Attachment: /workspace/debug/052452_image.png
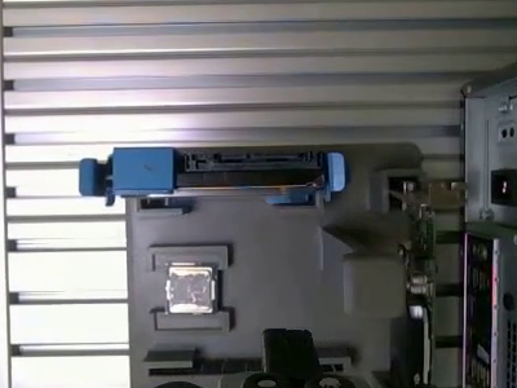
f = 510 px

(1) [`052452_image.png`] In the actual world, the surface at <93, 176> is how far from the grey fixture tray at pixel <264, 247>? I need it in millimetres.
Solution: 181
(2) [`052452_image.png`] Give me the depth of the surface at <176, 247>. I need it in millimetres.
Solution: 361
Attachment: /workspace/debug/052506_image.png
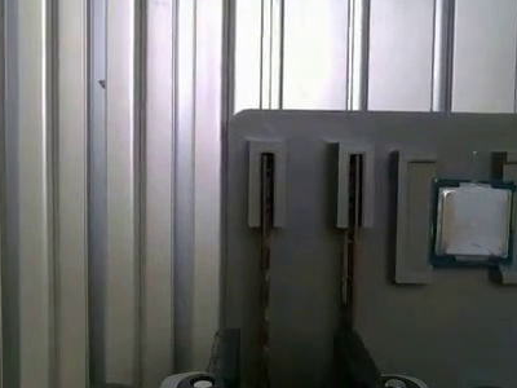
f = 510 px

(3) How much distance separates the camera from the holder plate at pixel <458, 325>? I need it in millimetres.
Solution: 233
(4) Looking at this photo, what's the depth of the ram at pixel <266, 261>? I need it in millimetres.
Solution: 226
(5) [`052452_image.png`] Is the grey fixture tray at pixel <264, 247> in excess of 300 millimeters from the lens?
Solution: yes
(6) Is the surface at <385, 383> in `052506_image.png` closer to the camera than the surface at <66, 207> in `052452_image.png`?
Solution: yes
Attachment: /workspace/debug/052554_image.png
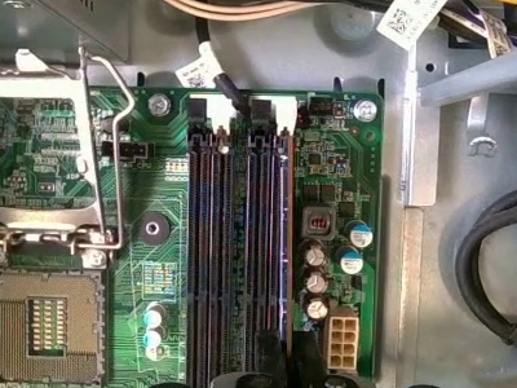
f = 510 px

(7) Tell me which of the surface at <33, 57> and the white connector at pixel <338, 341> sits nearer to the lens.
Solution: surface at <33, 57>
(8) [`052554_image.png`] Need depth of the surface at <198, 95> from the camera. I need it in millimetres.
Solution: 166
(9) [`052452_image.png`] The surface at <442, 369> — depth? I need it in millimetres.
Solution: 386
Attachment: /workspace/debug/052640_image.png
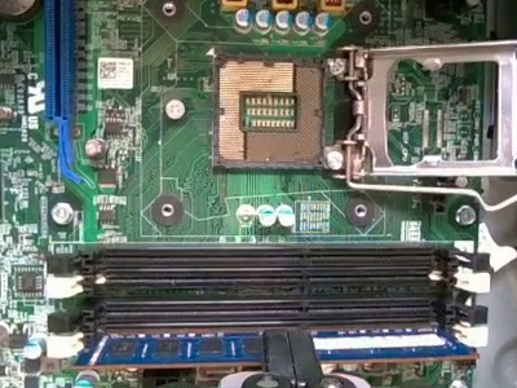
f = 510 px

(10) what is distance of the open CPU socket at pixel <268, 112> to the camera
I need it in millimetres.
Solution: 195
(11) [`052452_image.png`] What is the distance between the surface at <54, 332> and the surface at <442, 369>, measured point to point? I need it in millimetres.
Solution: 294
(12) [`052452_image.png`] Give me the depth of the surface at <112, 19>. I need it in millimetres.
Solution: 375
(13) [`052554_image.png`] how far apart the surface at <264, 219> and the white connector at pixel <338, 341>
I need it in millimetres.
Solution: 49
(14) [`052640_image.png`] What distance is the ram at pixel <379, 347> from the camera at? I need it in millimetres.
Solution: 178
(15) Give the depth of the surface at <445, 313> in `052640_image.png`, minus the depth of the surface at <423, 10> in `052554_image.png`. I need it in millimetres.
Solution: 45
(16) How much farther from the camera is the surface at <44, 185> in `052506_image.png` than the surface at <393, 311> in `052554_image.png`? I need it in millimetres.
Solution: 33
